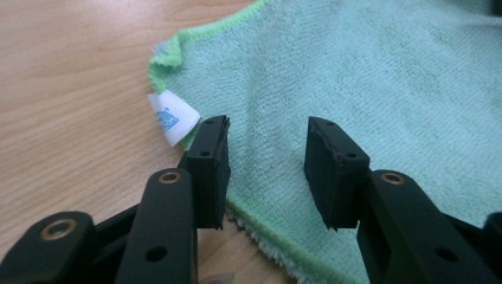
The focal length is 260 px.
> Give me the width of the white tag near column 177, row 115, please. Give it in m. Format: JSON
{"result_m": 0.013}
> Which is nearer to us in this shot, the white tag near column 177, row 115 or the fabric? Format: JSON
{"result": "white tag"}
